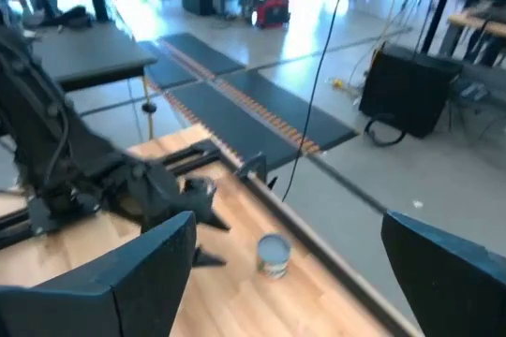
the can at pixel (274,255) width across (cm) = 6.0
